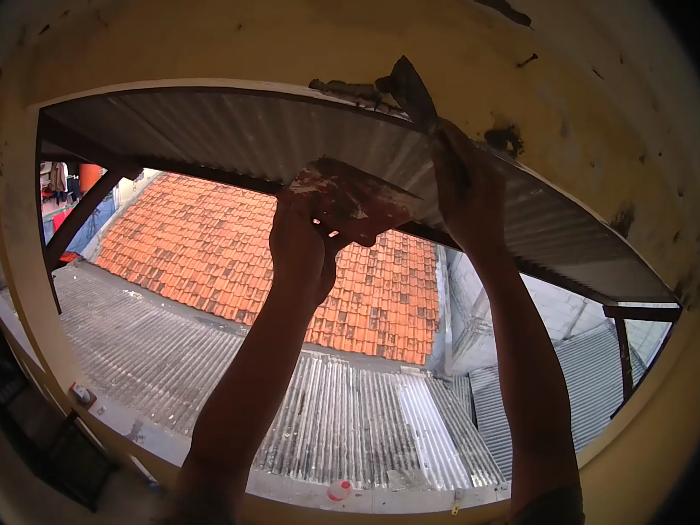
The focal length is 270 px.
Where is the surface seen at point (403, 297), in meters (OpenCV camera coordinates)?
(0.978, 0.631, 4.867)

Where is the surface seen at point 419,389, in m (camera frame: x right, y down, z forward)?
(1.020, 1.792, 3.448)

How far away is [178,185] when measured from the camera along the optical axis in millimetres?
5593

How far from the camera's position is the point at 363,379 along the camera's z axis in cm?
335.2

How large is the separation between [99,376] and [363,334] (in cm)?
366.9

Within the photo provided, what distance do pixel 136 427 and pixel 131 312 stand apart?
3.022 metres

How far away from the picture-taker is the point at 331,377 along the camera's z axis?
3315 millimetres

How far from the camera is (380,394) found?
3191mm

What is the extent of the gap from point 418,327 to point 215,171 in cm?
419.2

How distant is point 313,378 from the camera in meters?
3.154

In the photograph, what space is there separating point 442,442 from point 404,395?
3.042ft

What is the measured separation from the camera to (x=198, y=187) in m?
5.585

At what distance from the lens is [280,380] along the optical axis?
0.289m

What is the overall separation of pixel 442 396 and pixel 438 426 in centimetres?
77.5

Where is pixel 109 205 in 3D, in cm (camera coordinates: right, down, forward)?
(-637.9, -153.3, 498.6)

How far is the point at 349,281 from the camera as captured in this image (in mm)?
4746

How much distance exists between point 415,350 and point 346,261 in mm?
2033

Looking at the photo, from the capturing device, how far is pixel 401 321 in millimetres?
4590
